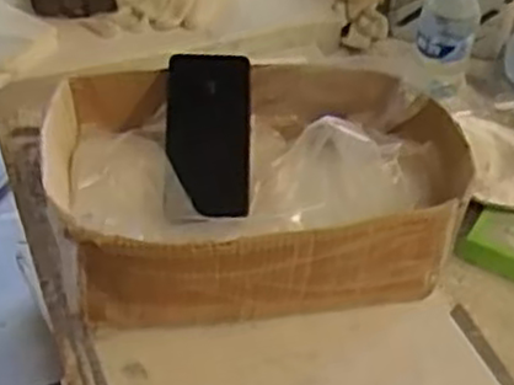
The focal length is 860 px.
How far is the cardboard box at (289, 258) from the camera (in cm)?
79.6
